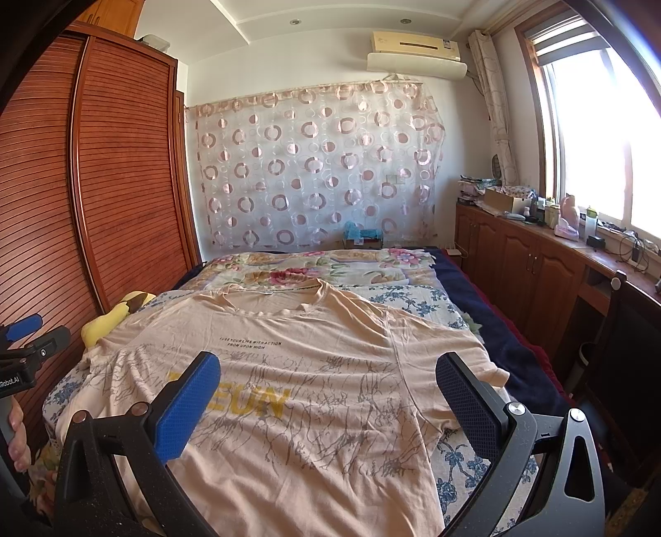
how far apart the peach T-shirt at (314, 355) and the spot at (322, 183)
I need it in feet. 6.3 feet
Which object lies further away from the lens, the spot at (446, 278) or the peach T-shirt at (314, 355)? the spot at (446, 278)
I want to know how far the spot at (446, 278) is from the spot at (472, 82). I need it in feet. 6.2 feet
What's the camera depth reading for the spot at (107, 216), in feet? 2.6 feet
Find the distance between the spot at (289, 171) and the camera. I need it in feet. 6.8 feet
